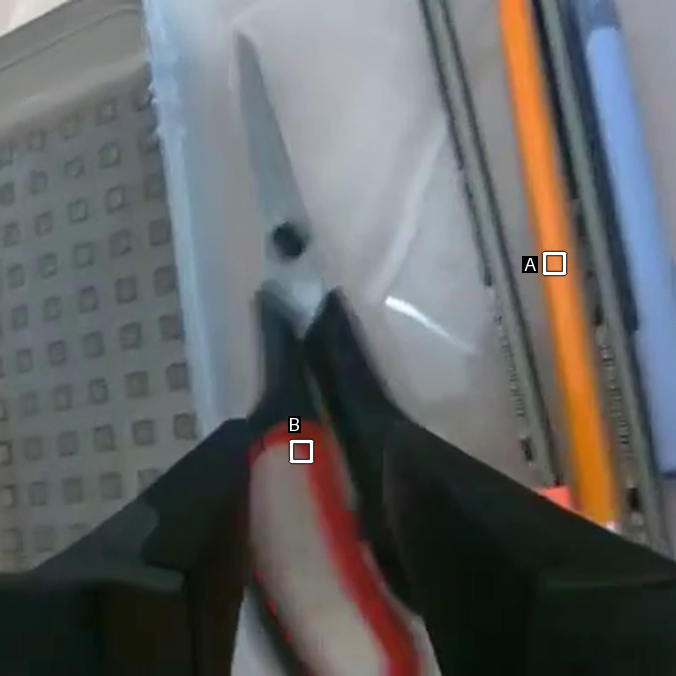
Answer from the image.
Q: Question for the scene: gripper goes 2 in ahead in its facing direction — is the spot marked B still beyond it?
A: Yes
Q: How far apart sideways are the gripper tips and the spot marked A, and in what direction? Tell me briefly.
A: 2.4 in right, more or less.
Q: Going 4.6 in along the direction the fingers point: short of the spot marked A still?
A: No
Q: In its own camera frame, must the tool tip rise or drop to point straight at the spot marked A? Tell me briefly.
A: Go up.
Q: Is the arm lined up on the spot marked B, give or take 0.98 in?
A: No
